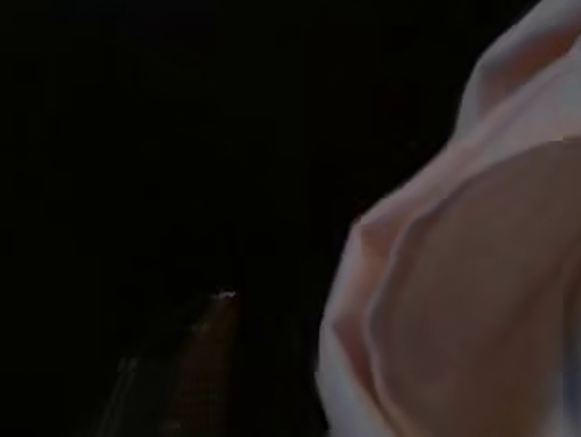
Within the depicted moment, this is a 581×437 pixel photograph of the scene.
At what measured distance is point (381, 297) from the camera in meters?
0.117

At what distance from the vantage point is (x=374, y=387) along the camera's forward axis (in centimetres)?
11.8

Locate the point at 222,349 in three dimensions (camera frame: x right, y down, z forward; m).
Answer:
(-0.009, 0.018, 0.098)

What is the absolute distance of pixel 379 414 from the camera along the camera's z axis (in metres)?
0.109

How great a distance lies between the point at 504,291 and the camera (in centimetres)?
11.9

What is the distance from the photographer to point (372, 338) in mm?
114

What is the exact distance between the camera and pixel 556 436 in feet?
0.367

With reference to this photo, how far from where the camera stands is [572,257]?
0.117 metres

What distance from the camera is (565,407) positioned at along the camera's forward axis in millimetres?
112

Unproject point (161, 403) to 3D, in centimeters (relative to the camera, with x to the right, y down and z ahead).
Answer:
(-1.5, 2.1, 8.5)

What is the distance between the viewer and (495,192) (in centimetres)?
11.2
